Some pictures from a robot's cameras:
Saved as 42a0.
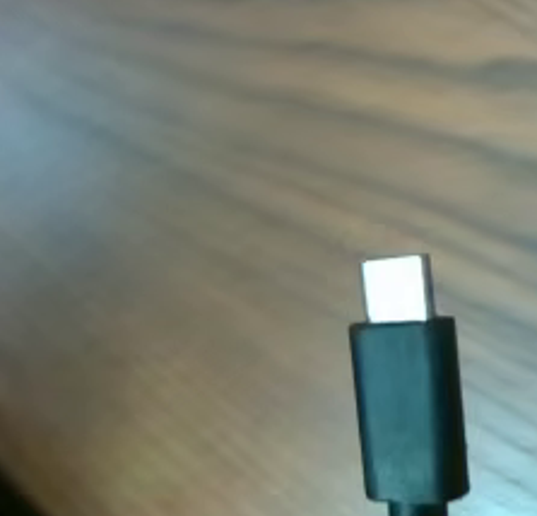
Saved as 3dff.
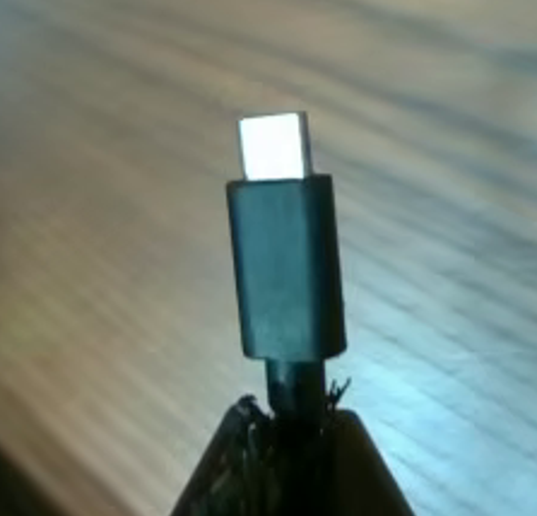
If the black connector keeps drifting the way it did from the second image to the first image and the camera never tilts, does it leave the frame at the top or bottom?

bottom

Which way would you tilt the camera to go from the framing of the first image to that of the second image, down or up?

down

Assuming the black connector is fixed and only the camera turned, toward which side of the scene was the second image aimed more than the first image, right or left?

right

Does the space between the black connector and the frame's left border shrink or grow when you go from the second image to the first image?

grow

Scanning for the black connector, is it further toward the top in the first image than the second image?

no

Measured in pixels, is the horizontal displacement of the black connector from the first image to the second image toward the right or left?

left

